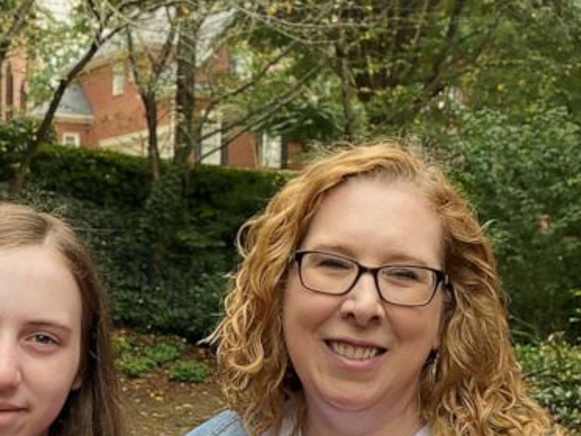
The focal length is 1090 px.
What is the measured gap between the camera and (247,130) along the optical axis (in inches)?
701

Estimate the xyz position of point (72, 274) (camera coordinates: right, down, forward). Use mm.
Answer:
(-405, 104, 2001)

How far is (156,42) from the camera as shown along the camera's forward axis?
1594 cm

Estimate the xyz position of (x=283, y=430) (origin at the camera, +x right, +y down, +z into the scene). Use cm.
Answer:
(-1, 41, 209)

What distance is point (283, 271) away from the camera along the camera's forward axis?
2.01 meters

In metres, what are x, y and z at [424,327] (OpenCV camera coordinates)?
(0.23, 0.19, 1.94)

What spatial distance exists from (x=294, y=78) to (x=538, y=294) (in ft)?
28.2

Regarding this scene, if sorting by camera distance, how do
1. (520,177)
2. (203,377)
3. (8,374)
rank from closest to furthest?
(8,374) < (520,177) < (203,377)

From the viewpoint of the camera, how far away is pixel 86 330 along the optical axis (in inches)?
82.0

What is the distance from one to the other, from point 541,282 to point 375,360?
995 cm

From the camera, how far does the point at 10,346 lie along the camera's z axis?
1870 millimetres

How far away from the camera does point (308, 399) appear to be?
2.03m

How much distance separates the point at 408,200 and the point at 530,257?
984 centimetres

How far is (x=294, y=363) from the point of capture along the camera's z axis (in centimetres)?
200

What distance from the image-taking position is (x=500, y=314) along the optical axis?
6.76 feet

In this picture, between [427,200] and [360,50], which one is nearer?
[427,200]

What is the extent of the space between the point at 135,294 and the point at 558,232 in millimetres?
6735

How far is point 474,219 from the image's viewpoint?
2.08 metres

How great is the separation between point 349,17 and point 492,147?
653 cm

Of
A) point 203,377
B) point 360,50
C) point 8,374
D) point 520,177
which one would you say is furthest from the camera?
point 360,50

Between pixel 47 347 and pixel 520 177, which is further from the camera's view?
pixel 520 177

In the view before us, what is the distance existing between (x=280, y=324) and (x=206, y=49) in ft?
45.7

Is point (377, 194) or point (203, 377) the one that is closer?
point (377, 194)
